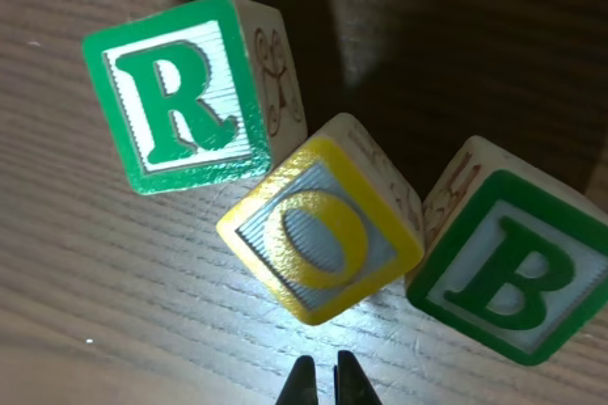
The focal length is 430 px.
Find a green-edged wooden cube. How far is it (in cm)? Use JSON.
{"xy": [191, 67], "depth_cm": 7.1}
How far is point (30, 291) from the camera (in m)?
0.141
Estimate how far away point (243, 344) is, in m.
0.131
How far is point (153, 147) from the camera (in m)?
0.078
